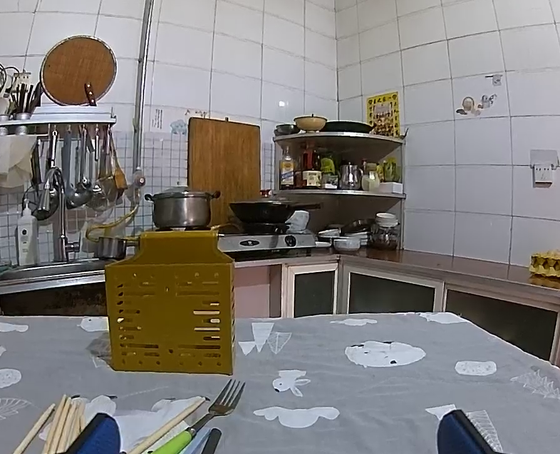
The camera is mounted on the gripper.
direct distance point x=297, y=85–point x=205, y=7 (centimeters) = 77.4
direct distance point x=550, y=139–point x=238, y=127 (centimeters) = 160.9
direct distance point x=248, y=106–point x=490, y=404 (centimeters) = 206.7
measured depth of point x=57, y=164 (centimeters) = 149.4
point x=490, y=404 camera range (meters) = 0.330
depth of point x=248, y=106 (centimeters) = 215.7
